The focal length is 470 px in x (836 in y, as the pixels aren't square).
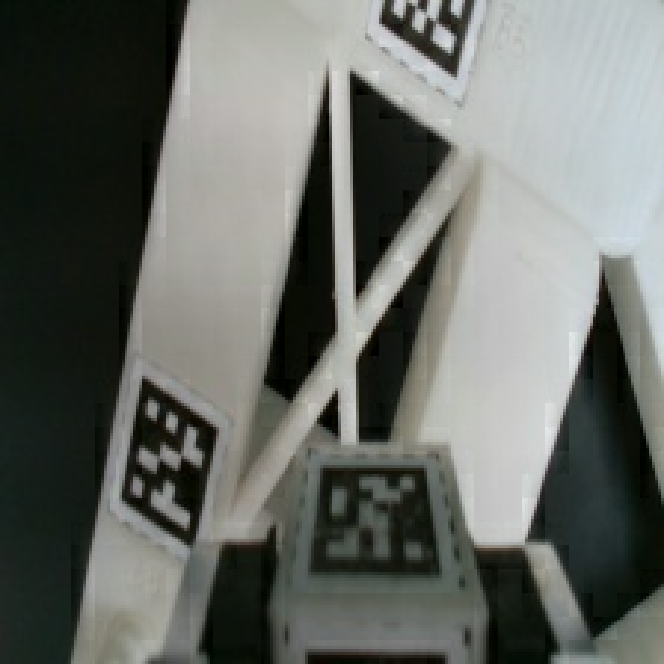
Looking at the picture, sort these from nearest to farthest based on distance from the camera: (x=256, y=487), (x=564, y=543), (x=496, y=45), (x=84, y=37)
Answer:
(x=496, y=45)
(x=256, y=487)
(x=84, y=37)
(x=564, y=543)

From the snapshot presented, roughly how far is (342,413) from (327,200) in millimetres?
87

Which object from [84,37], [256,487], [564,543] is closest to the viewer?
[256,487]

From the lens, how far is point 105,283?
8.45 inches

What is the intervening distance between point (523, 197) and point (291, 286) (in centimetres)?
11.9

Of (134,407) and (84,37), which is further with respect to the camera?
(84,37)

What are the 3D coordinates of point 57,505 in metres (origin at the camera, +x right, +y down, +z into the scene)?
(-0.137, 0.049, 0.231)

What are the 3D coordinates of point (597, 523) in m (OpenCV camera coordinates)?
(0.123, 0.052, 0.221)

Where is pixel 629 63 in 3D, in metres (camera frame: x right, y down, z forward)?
(0.067, -0.034, 0.108)

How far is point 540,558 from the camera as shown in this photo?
78 millimetres

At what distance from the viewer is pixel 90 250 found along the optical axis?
213mm

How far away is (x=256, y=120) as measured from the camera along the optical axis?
114 mm

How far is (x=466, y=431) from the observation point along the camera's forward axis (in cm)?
12.1

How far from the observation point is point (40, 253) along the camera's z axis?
213 millimetres

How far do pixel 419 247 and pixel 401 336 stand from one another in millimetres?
87

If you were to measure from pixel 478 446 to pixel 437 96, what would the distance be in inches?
2.00

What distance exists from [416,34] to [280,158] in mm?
36

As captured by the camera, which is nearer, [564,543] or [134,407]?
[134,407]

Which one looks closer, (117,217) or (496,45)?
(496,45)

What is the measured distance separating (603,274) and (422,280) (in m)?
0.08

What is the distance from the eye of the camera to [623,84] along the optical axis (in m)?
0.11

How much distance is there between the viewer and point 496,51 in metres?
0.11

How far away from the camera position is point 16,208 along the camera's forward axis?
211mm
